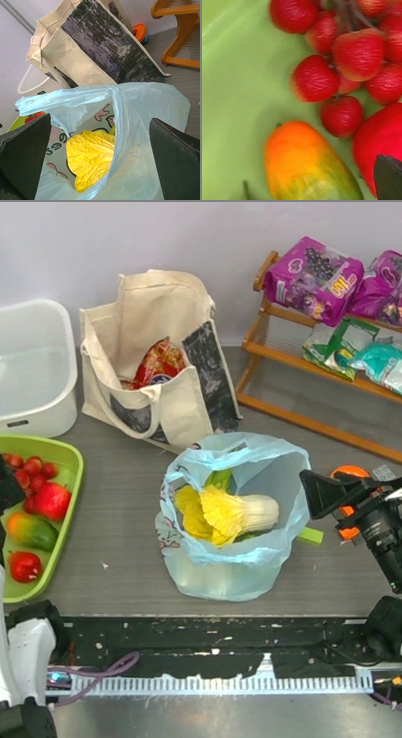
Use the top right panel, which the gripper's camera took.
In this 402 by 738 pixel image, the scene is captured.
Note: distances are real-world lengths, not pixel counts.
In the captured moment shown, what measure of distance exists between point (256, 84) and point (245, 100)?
0.059ft

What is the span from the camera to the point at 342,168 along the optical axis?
0.272 m

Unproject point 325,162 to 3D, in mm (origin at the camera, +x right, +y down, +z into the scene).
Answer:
(17, 48, 266)

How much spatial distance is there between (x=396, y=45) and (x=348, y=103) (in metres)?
0.059

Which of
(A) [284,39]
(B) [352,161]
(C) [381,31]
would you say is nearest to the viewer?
(C) [381,31]

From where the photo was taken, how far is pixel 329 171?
0.265m

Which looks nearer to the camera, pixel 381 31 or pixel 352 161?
pixel 381 31

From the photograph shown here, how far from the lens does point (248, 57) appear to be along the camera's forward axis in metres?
0.331

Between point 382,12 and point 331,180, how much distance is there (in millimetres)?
136

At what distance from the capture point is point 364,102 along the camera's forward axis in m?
0.313

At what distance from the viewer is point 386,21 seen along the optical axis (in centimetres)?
27.4

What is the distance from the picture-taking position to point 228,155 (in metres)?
0.315

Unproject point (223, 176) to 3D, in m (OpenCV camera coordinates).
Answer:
(-0.072, 0.070, 0.312)

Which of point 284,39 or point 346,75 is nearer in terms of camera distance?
point 346,75

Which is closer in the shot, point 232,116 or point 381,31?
point 381,31

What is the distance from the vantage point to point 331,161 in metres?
0.268

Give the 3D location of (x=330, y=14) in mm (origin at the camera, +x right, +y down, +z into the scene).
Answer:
(22, -66, 279)

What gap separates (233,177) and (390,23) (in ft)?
0.607

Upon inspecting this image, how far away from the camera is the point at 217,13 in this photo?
1.069 feet

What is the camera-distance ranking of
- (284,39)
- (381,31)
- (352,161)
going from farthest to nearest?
(284,39), (352,161), (381,31)

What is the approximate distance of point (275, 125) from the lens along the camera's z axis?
1.055ft

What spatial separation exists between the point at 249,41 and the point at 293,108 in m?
0.076

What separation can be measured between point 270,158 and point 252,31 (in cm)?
12.8
